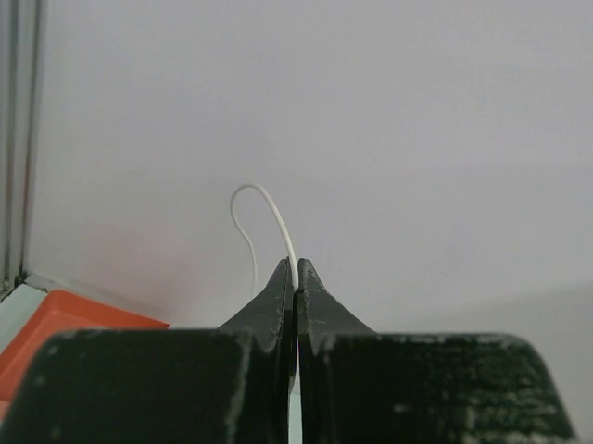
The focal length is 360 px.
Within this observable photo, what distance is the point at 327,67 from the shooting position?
411mm

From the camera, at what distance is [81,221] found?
57.4 cm

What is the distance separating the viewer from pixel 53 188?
54.3 cm

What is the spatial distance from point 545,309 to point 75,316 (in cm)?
78.1

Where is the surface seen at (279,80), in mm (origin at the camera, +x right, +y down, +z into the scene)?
(-24, -170, 424)

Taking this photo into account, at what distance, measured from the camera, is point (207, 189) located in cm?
51.5

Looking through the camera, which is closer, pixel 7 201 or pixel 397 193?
pixel 397 193

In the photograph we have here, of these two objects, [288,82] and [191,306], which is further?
[191,306]

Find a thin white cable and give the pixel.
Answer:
(280, 221)

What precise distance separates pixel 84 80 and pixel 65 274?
367 mm

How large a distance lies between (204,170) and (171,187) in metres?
0.060

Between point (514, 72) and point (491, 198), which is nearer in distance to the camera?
point (514, 72)

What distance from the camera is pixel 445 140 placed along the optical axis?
1.453 feet

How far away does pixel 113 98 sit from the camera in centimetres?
45.6

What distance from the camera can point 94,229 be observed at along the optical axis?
1.900 ft

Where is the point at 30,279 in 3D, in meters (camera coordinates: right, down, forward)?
(-0.488, 0.100, 0.648)

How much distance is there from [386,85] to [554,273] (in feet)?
1.260

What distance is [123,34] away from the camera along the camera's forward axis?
41.4 cm
